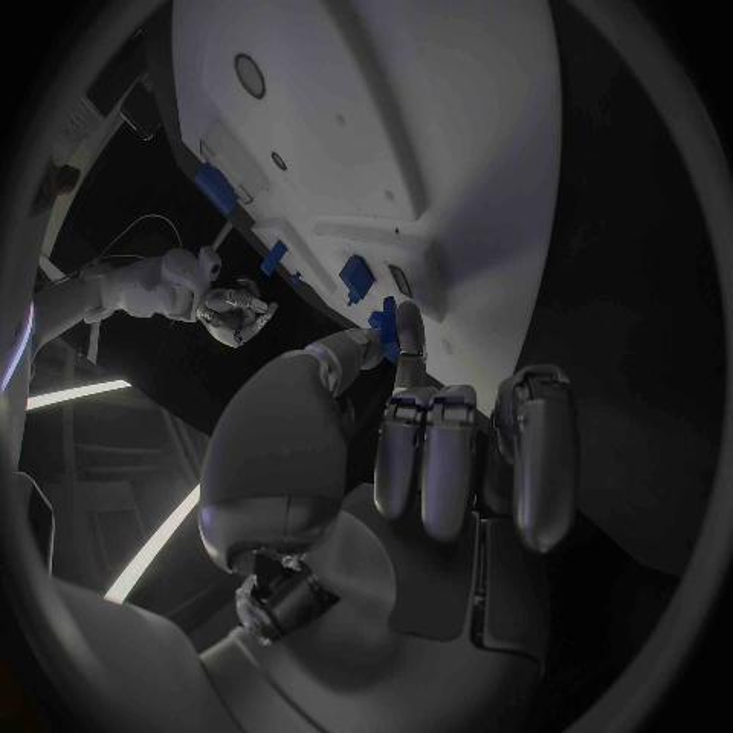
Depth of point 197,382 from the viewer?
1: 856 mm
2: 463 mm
1
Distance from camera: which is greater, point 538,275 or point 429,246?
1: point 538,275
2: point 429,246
2
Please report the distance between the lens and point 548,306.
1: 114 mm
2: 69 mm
2
